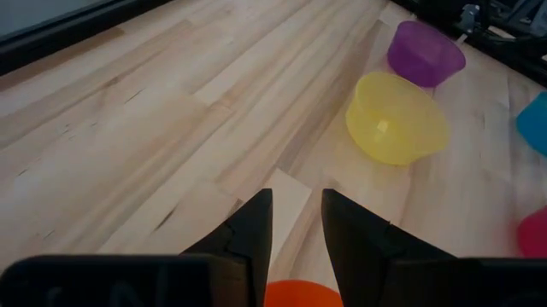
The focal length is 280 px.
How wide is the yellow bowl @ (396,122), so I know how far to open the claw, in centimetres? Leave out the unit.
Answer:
11.3
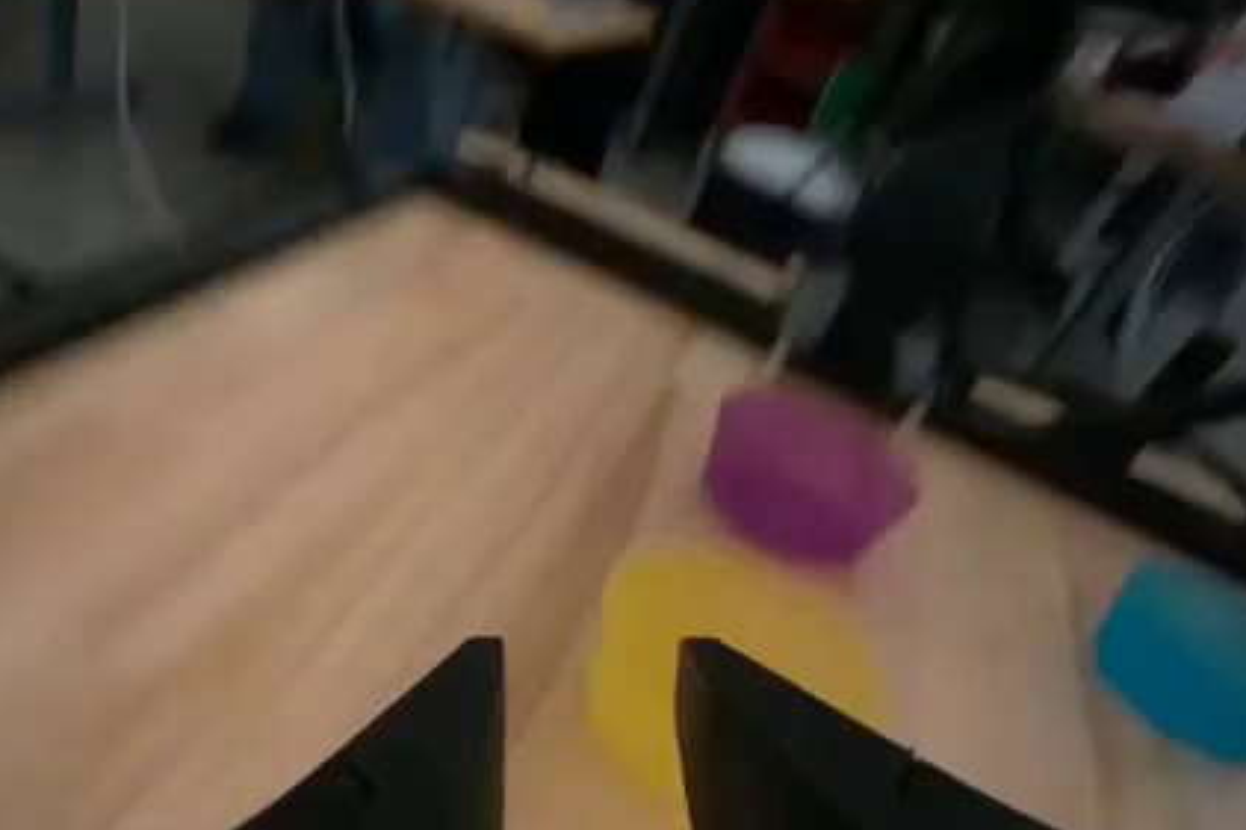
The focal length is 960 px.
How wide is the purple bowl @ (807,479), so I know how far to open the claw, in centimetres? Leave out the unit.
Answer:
10.5
